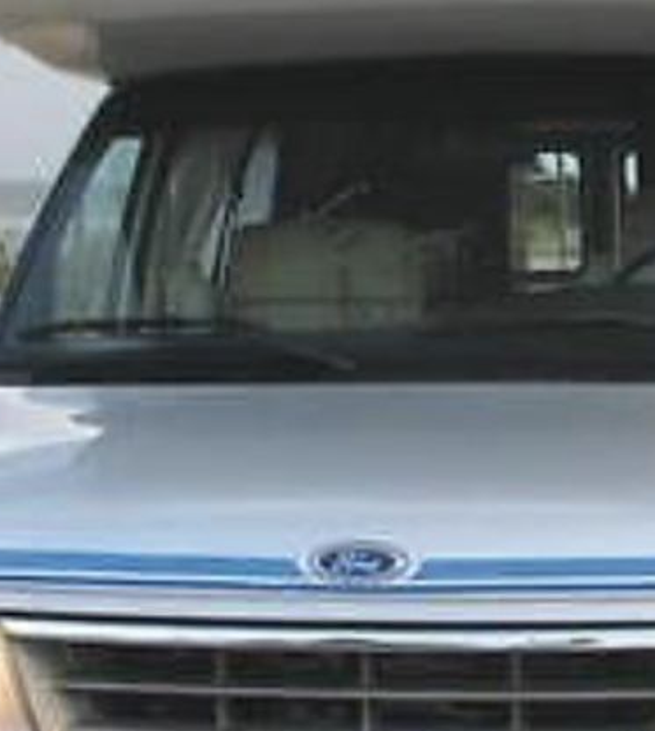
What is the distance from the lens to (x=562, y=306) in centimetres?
506

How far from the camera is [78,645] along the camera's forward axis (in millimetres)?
4091

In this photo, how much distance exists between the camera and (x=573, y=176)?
208 inches

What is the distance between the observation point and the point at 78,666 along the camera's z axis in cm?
411

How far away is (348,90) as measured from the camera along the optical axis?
5480mm

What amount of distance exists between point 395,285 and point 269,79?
0.63 m

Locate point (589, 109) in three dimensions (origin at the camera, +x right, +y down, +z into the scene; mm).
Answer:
(554, -541, 5389)

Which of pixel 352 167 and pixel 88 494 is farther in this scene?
pixel 352 167

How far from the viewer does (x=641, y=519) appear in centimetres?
404

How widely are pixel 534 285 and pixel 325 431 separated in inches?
30.9

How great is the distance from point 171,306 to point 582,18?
3.36 ft

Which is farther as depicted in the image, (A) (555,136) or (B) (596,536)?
(A) (555,136)

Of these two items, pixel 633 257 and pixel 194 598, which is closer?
pixel 194 598

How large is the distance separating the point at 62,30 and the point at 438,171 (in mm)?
841

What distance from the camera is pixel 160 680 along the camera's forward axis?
4.08 m

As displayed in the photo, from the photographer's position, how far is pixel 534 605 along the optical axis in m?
3.94

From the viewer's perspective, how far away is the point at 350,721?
4.05 metres

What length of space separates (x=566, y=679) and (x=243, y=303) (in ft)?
5.01

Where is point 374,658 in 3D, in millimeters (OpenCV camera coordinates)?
(74, 458, 3996)

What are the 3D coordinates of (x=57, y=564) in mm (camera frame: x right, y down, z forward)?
(-432, 319, 4091)

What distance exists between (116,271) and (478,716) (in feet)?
5.51
